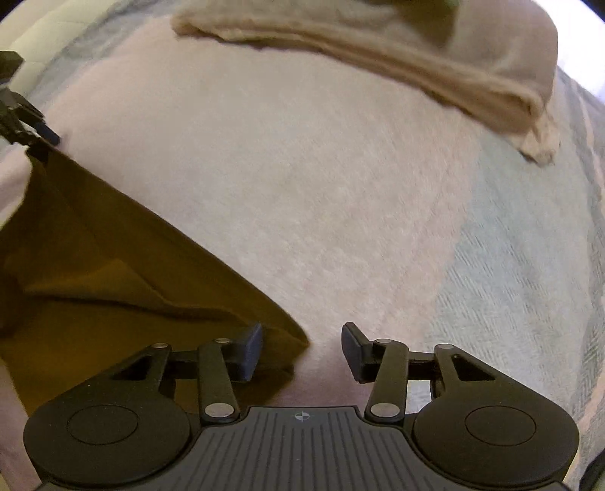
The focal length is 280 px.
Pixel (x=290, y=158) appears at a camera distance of 0.270 m.
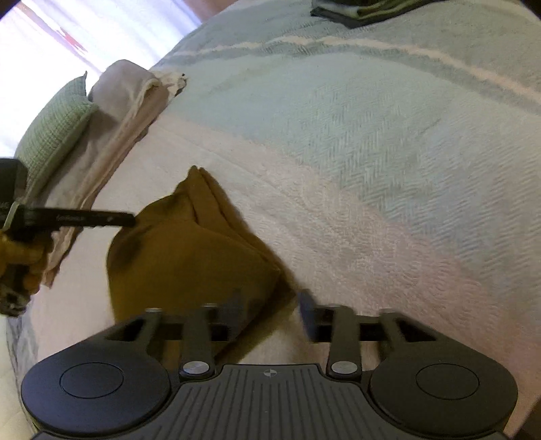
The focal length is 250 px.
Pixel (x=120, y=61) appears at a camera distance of 0.541 m.
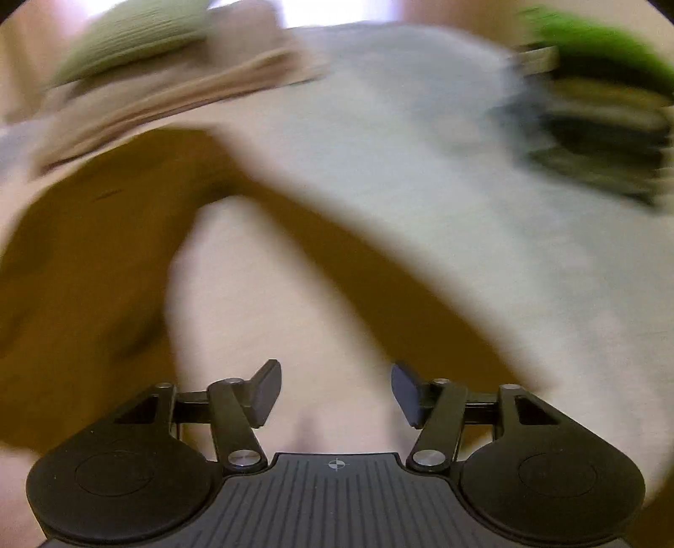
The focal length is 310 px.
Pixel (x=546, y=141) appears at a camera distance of 0.362 m.
